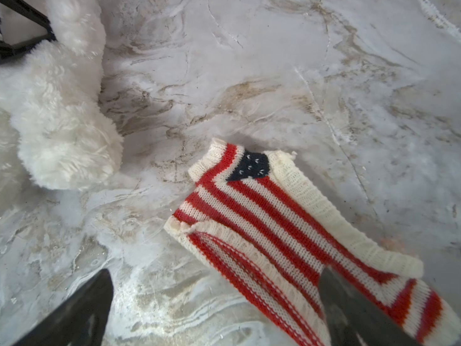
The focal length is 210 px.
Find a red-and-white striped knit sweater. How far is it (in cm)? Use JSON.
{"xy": [259, 224], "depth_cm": 17.3}
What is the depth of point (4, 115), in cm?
18.2
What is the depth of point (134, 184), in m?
0.215
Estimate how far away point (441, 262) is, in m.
0.148
